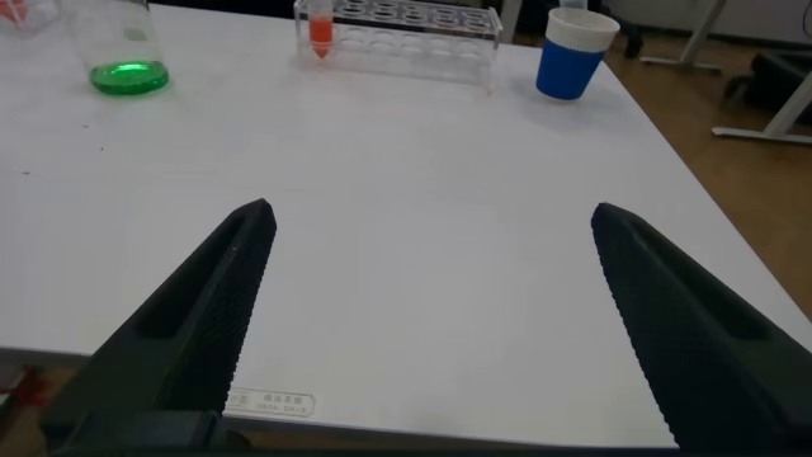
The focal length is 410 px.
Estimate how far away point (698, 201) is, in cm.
38.4
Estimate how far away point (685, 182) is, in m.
0.405
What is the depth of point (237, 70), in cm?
48.5
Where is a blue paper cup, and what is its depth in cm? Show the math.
Position in the image: (581, 31)
Opposite edges: (543, 48), (601, 59)
Size in pixels = √((601 − 543)² + (59 − 48)²) = 59 px
Actual size ≈ 6.4 cm
Depth = focal length × actual size ÷ size in pixels = 410 × 6.4 ÷ 59 = 44.5 cm
